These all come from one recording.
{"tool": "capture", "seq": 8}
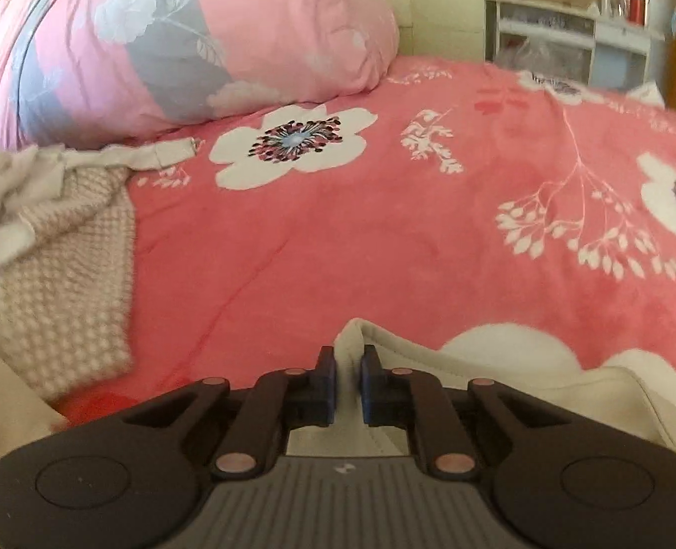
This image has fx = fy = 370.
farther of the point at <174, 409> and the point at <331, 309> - The point at <331, 309>
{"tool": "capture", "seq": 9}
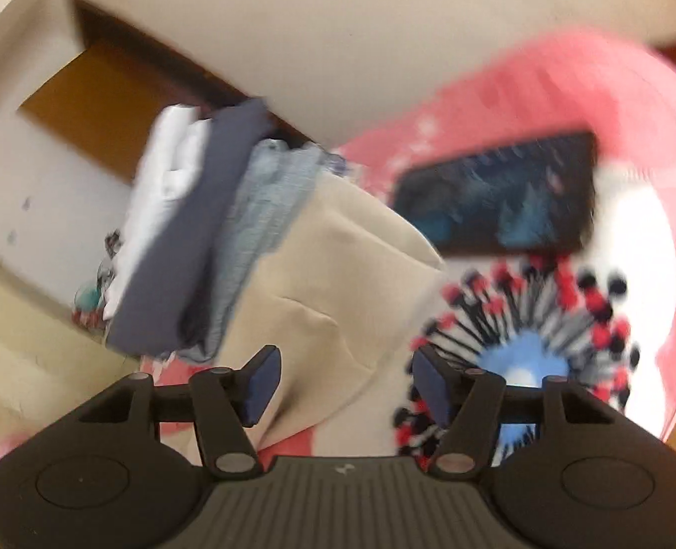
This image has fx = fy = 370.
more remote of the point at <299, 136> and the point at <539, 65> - The point at <299, 136>
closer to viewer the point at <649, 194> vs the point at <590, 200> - The point at <649, 194>
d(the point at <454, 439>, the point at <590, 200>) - 12.7 centimeters
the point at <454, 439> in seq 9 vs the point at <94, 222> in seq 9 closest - The point at <454, 439> in seq 9
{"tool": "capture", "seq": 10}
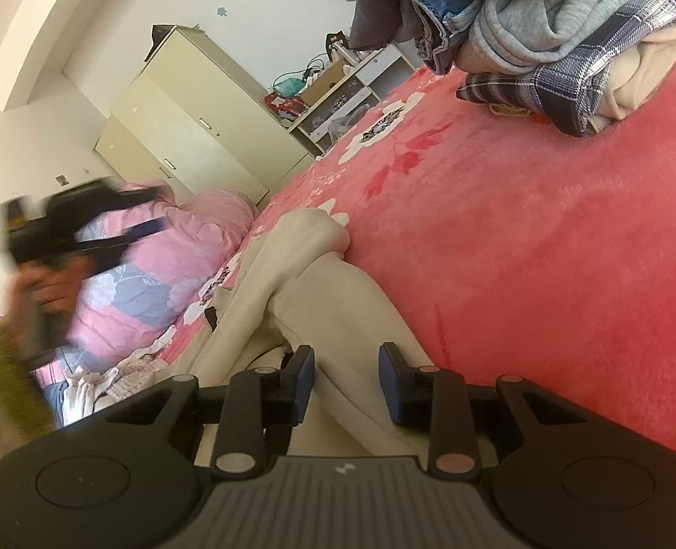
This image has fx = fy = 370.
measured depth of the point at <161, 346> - 87.2 centimeters
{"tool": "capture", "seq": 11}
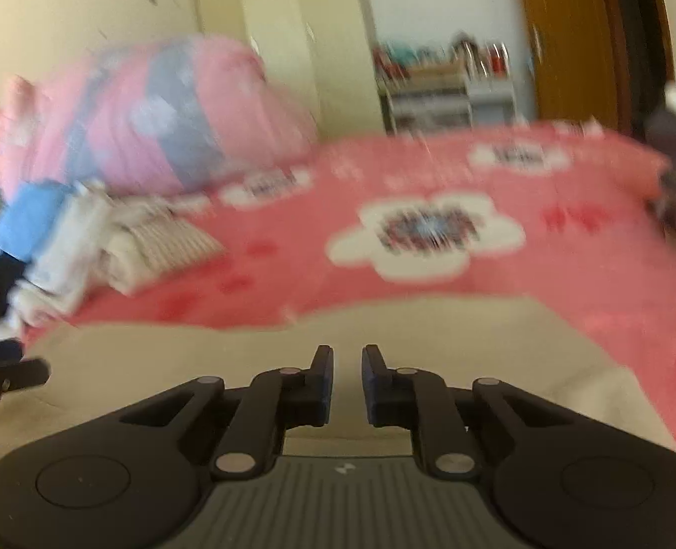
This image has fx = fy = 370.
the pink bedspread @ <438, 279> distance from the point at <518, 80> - 208.5 centimeters
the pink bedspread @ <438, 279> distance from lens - 34.4 centimeters
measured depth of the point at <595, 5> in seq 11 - 146.0 centimeters
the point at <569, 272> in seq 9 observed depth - 13.3 centimeters
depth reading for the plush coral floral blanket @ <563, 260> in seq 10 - 11.7 centimeters
